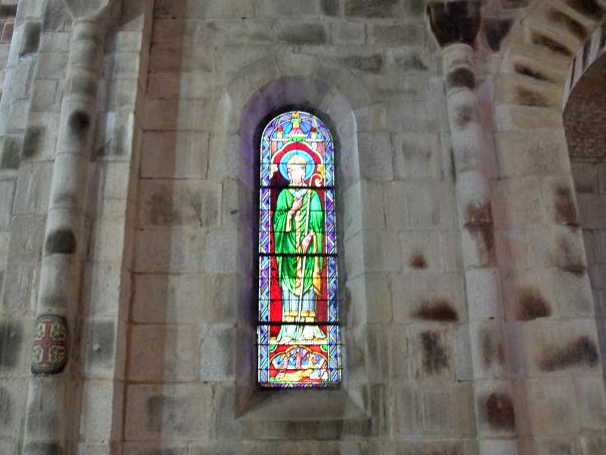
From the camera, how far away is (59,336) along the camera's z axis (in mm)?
4364

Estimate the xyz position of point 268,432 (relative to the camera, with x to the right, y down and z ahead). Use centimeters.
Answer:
(-24, 145, 460)

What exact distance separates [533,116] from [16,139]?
166 inches

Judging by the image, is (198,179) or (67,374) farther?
(198,179)

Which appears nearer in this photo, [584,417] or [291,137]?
[584,417]

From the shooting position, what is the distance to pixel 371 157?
535 cm

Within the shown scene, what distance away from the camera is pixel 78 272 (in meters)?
4.61

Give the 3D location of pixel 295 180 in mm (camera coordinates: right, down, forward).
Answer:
(-65, -410, 5639)

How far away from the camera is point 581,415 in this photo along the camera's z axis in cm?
462

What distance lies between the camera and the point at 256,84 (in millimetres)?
5506

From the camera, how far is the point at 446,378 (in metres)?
4.79

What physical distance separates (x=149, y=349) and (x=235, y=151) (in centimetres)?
172

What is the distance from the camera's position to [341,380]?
5096 millimetres

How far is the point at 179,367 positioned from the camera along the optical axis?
186 inches

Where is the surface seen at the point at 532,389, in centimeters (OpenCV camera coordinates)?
(165, 116, 470)

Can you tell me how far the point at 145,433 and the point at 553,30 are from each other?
15.3ft

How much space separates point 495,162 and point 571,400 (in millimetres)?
1904

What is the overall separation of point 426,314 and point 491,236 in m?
0.77

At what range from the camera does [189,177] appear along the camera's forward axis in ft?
17.1

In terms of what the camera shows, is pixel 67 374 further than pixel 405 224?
No

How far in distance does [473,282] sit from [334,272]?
1.15 metres
